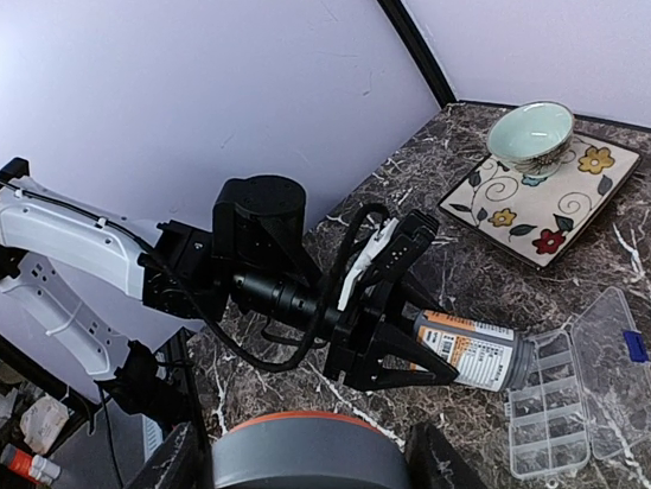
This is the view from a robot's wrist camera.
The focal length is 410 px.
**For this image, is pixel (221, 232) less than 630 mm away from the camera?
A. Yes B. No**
A. Yes

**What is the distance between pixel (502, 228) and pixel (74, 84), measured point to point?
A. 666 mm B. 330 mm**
A. 666 mm

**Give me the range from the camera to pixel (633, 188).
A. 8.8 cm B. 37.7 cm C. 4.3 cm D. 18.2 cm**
B. 37.7 cm

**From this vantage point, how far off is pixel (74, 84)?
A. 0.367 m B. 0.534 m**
B. 0.534 m

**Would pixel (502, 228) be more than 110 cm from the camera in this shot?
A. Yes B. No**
B. No

